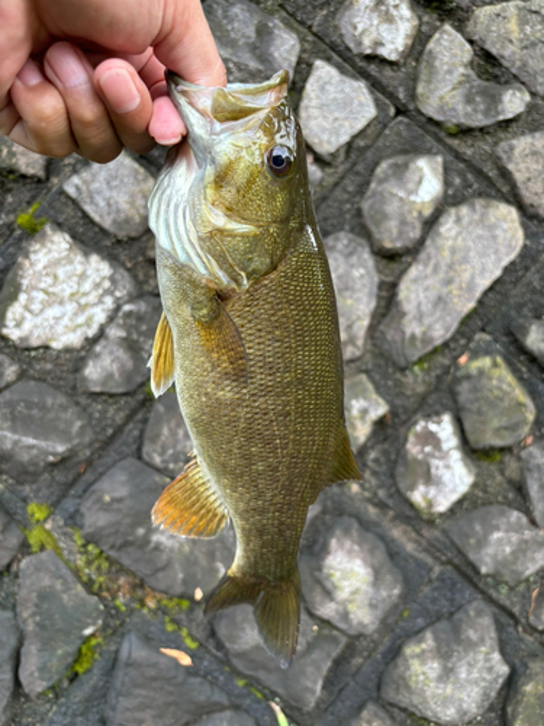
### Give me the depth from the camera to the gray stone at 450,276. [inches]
Around 22.4 inches

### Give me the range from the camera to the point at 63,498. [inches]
Around 21.6 inches

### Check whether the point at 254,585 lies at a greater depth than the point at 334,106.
No

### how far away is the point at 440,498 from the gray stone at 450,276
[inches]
Around 5.5 inches

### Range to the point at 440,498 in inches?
Around 22.6 inches

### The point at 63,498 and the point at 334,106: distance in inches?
Around 11.5 inches

